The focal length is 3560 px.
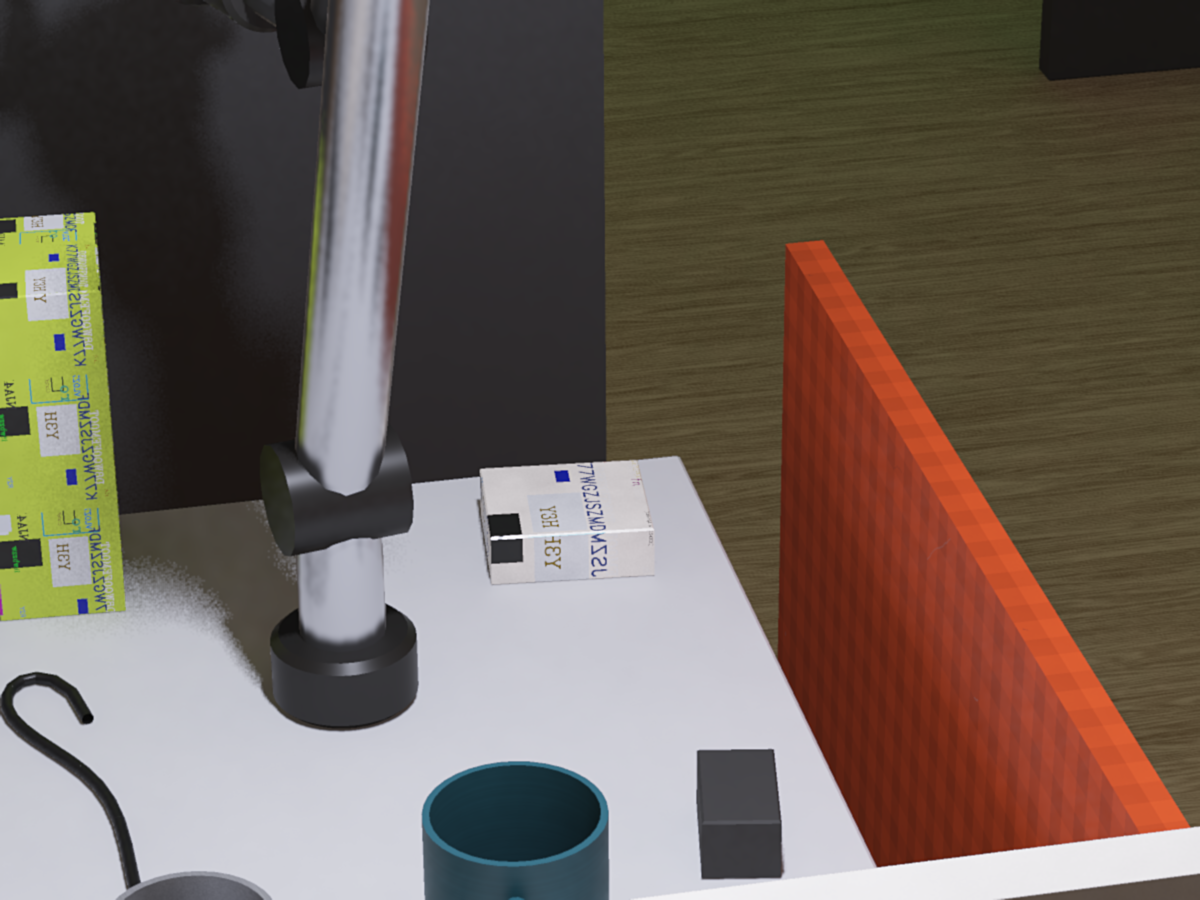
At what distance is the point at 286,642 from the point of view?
163.8cm

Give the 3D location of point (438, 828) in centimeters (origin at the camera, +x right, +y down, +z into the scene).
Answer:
(-6.4, 15.0, 141.6)

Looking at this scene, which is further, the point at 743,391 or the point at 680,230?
the point at 680,230

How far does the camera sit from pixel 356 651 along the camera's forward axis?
163.0 cm

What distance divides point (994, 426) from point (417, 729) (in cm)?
192.4

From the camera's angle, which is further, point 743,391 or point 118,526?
point 743,391

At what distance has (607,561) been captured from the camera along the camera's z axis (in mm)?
1751

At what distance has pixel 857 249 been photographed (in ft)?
12.657

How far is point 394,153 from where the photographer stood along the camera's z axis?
4.757 feet

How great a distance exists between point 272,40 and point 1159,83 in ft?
8.051

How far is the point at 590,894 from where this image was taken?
1.388 metres

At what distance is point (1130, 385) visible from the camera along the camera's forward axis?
3.571 meters

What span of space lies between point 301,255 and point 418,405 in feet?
0.401

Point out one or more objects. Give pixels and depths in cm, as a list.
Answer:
- block [738, 813]: 152.2 cm

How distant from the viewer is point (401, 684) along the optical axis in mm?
1638

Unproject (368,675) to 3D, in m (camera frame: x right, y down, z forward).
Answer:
(-0.105, 0.103, 1.623)

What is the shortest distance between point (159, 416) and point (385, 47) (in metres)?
0.694

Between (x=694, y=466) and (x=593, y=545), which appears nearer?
(x=593, y=545)
